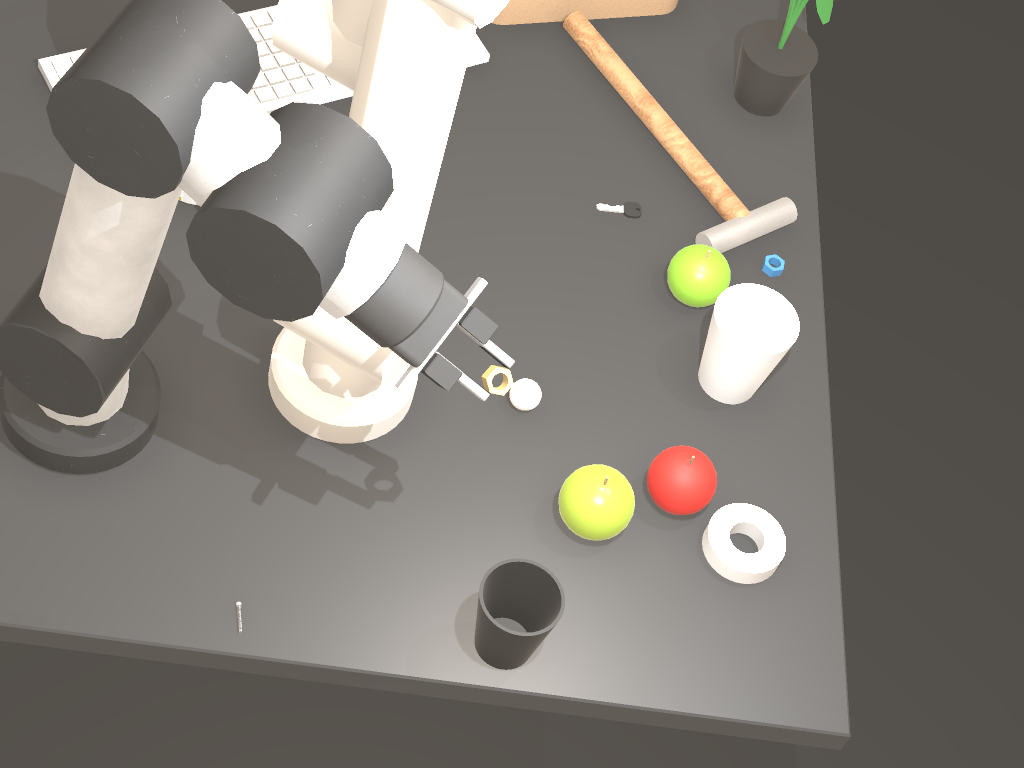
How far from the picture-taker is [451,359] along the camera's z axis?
5.872 feet

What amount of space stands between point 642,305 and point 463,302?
0.516 m

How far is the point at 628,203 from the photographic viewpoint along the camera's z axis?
1.938 metres

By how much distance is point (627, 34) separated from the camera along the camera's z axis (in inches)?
81.97

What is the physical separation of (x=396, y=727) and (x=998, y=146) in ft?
5.275

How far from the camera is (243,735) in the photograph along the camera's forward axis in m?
2.557

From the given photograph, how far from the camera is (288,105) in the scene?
1.340 m

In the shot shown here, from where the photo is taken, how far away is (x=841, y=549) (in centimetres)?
291.2

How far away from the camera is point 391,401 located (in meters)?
1.707

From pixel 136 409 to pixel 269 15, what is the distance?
515 millimetres

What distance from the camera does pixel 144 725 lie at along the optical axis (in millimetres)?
2538

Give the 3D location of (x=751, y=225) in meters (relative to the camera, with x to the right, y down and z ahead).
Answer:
(0.236, -0.156, 1.924)

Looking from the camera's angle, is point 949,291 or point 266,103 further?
point 949,291

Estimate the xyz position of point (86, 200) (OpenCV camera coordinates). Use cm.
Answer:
(-30.4, -13.1, 139.3)

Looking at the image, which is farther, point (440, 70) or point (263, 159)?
point (440, 70)

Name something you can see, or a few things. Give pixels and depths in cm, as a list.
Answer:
- ball (525, 394): 175.0 cm

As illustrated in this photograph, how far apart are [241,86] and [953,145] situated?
2.340 metres

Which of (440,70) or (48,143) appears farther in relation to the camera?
(48,143)
